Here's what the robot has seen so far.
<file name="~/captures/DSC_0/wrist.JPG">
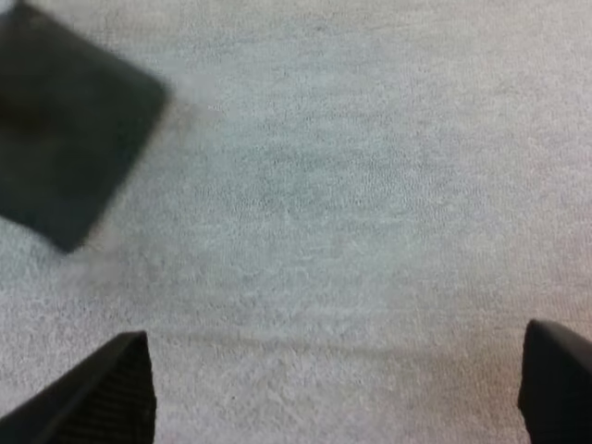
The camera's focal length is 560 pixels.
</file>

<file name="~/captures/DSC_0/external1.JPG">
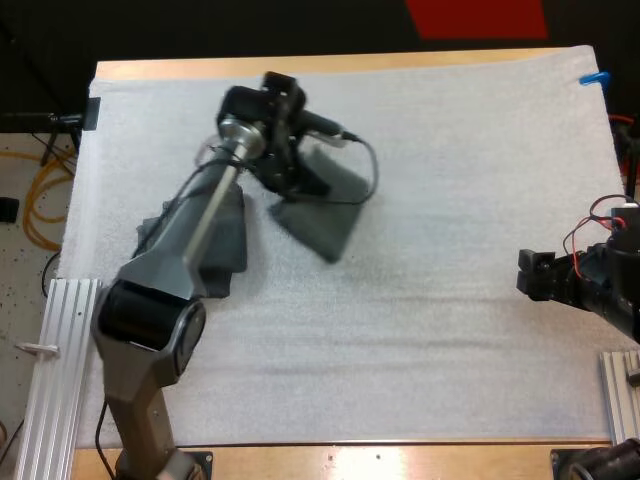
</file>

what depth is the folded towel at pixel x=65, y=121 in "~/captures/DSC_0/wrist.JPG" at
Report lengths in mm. 491
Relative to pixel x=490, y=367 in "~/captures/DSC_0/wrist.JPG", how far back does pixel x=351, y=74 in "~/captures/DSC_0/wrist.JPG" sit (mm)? 88
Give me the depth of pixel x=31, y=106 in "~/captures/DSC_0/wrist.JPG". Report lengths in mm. 505
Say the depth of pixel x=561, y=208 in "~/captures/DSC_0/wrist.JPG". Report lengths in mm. 375
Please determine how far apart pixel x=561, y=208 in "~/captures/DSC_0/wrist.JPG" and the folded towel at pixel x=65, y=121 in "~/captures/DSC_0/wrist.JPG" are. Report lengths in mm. 402
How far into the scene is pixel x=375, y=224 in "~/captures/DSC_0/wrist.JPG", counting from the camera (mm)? 400
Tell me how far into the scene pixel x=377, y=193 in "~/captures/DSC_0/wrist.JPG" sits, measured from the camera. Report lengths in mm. 407
